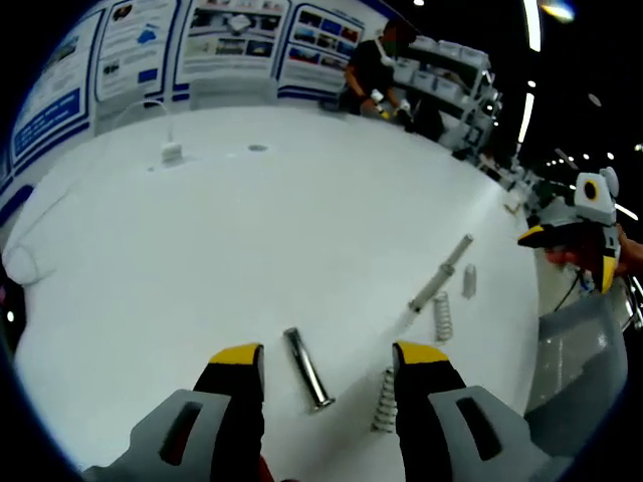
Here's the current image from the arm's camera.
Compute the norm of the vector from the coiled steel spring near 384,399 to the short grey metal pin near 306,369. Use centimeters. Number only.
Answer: 5.8
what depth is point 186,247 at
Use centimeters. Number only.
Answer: 17.2
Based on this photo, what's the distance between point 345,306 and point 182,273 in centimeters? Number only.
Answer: 14.3
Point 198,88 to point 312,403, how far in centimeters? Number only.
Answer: 102.2
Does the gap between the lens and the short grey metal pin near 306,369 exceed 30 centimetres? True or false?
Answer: false
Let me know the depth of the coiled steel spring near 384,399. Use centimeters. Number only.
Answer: 11.3
